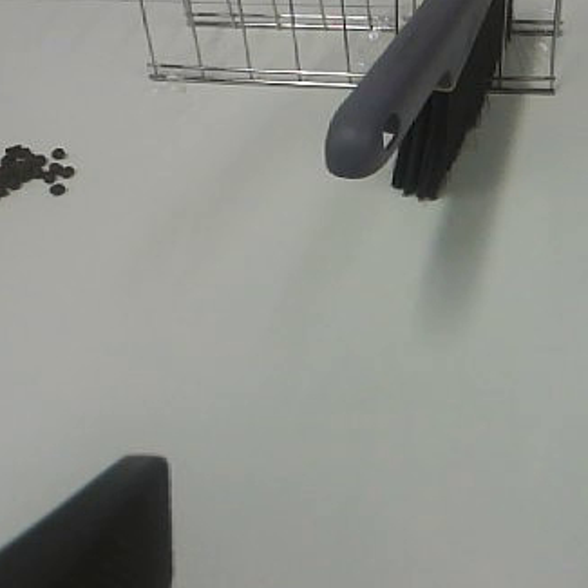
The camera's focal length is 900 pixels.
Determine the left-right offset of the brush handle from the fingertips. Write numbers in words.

one centimetre to the right

